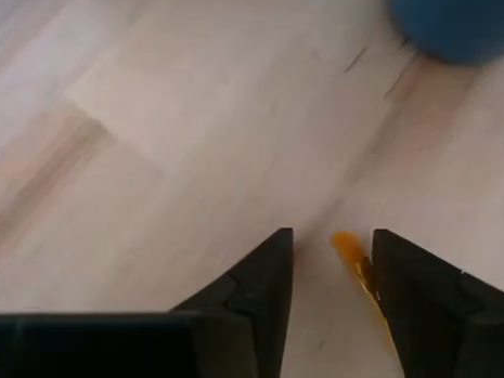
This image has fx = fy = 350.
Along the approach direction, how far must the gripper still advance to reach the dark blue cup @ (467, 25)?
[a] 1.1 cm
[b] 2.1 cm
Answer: b
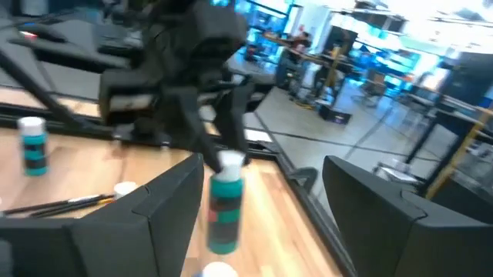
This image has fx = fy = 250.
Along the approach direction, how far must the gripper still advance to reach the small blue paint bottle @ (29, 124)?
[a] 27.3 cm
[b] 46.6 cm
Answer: a
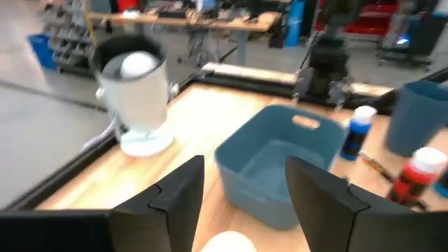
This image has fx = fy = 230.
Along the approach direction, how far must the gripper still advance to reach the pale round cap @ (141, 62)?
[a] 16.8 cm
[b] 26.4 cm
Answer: b
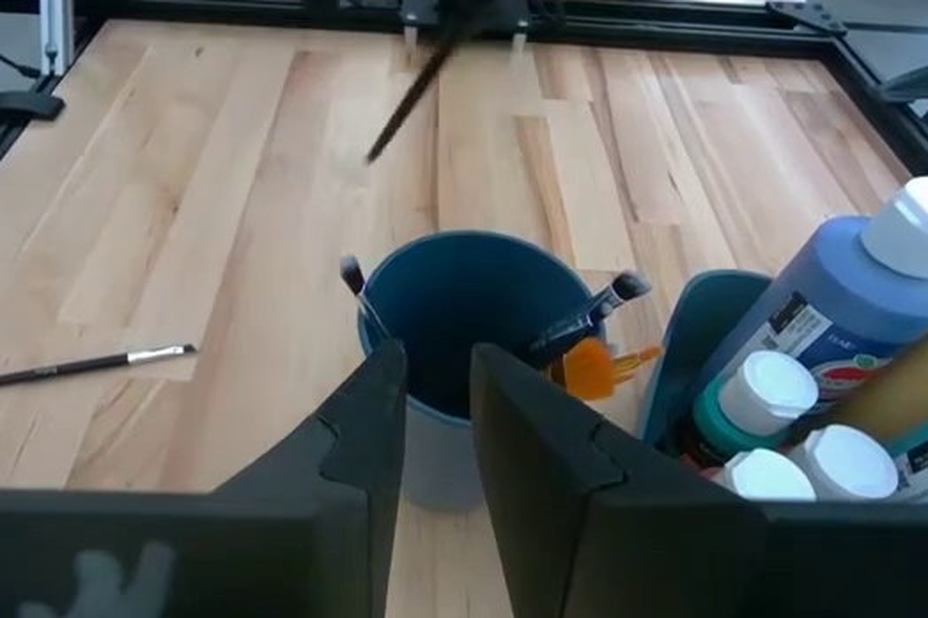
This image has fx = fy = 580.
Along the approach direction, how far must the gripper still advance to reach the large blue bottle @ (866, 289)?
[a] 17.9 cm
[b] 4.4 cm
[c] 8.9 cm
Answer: c
